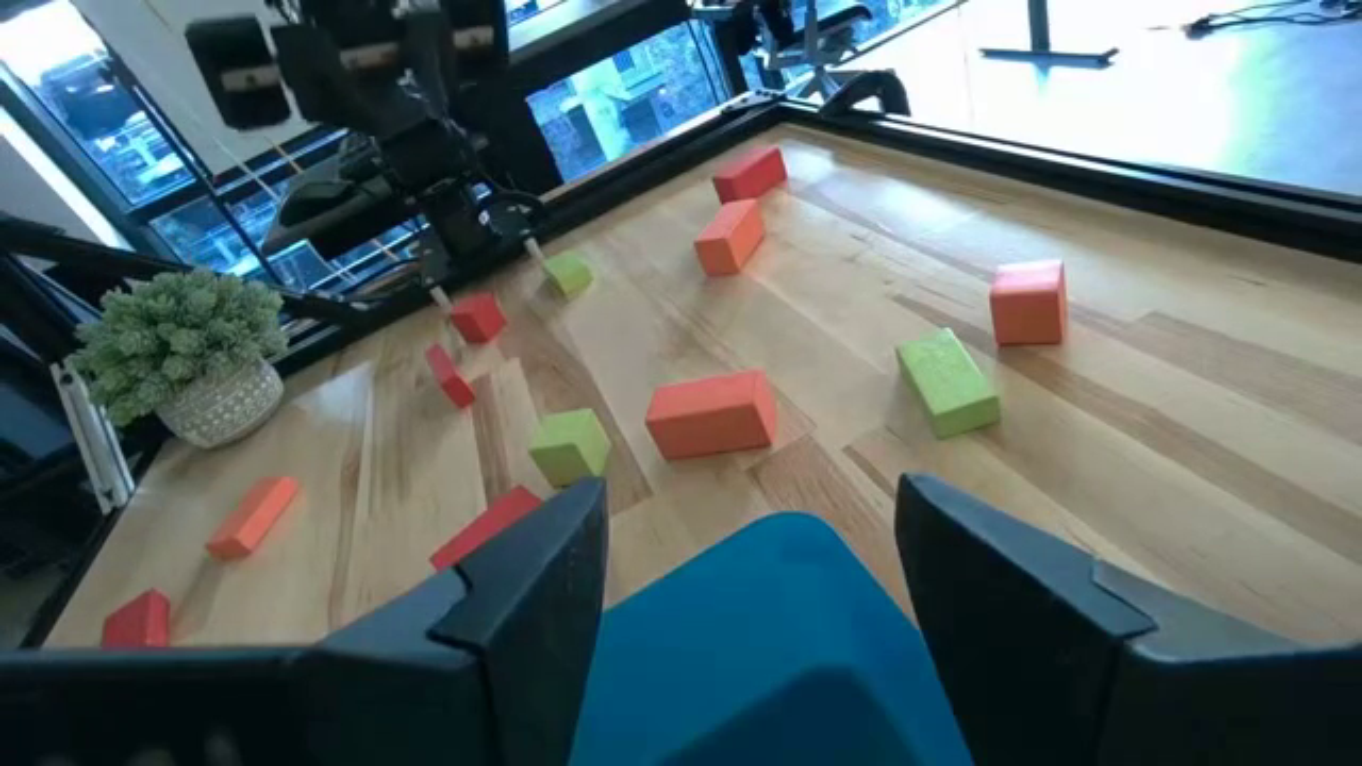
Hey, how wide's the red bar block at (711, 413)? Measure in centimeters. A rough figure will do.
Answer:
4cm.
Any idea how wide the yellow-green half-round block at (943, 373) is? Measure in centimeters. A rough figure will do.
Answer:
3cm.
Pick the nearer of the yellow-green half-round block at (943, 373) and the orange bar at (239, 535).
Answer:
The yellow-green half-round block.
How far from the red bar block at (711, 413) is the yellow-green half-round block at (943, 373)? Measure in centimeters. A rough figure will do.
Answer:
11cm.
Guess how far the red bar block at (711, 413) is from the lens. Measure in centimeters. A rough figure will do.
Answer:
35cm.
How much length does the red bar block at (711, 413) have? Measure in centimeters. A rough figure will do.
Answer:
7cm.
